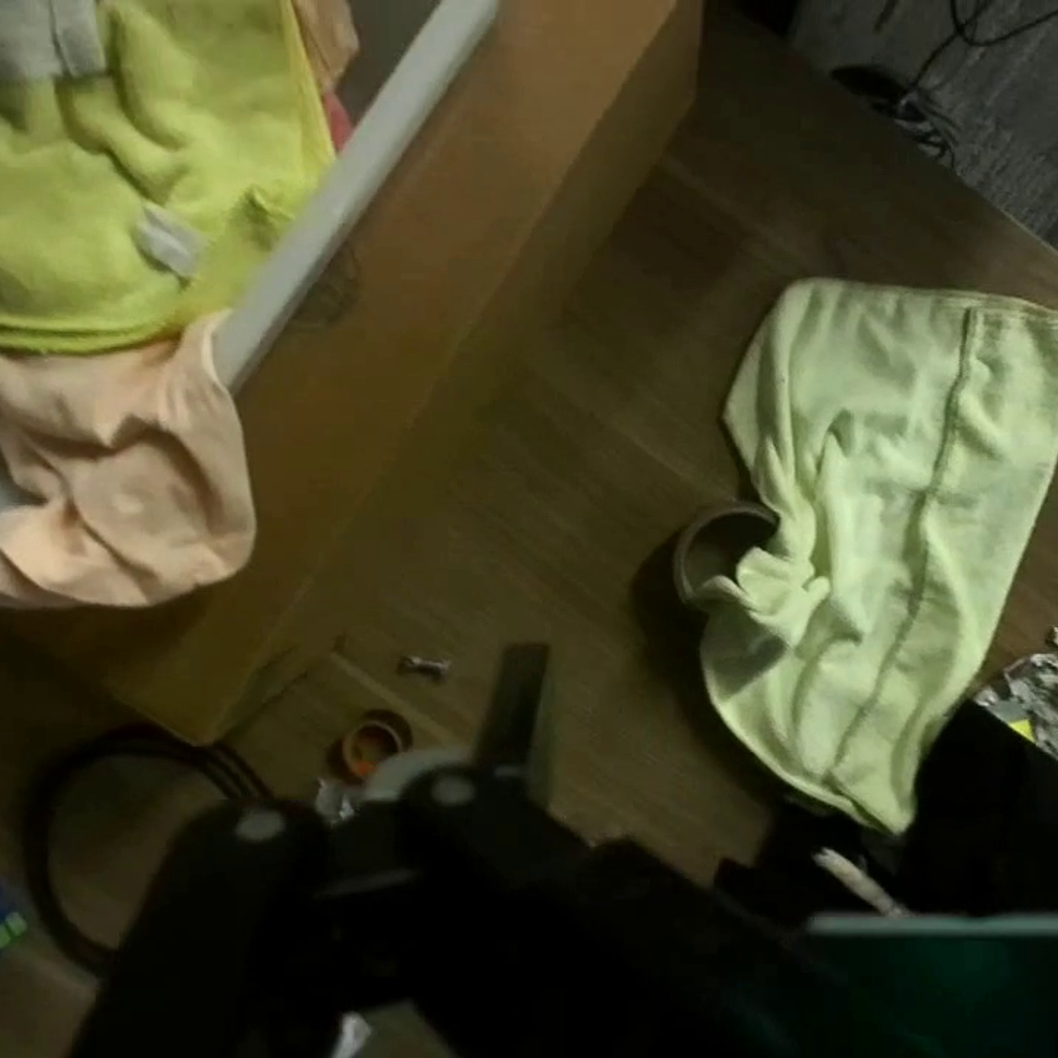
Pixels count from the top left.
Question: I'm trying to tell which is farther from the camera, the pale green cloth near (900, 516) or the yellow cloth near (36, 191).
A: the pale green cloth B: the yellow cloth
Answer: A

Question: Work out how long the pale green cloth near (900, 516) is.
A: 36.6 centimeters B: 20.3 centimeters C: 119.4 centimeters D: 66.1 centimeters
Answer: A

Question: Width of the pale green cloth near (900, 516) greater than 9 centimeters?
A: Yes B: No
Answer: A

